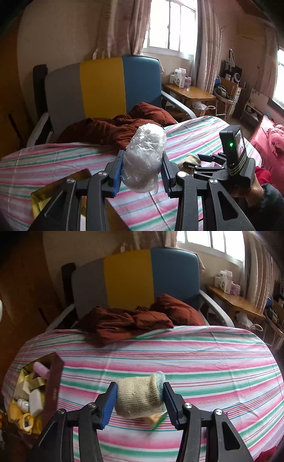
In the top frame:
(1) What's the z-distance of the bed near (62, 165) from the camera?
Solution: 13.3 in.
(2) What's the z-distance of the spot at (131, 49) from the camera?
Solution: 35.0 in.
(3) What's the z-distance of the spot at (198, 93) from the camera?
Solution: 45.5 in.
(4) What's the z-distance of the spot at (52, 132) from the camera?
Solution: 31.5 in.
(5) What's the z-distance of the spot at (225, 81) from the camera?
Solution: 61.4 in.
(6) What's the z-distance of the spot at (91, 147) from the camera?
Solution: 17.2 in.
